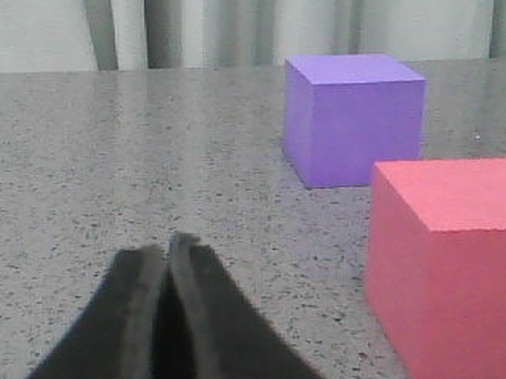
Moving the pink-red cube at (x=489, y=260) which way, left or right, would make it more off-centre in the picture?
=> Right.
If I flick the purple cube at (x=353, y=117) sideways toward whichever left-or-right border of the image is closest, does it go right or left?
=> Right.
